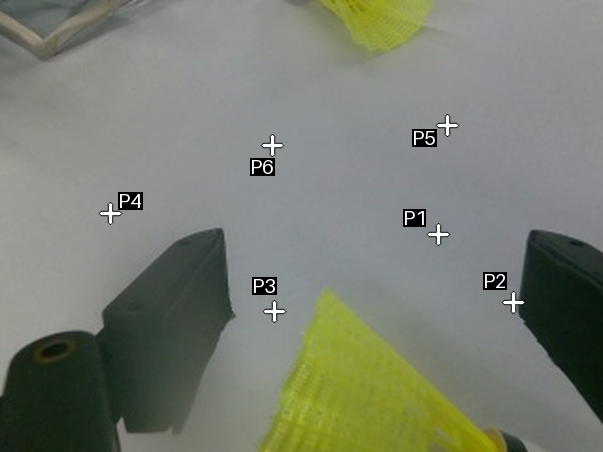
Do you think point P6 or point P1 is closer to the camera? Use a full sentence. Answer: Point P6 and point P1 differ in depth, and the closer of them is point P1.
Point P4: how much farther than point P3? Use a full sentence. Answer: Subtracting the depth of point P3 from that of point P4 gives 1.8 in.
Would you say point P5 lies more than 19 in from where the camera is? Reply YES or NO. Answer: NO
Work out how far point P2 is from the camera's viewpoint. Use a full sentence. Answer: The distance between the camera and point P2 comes out to 5.6 in.
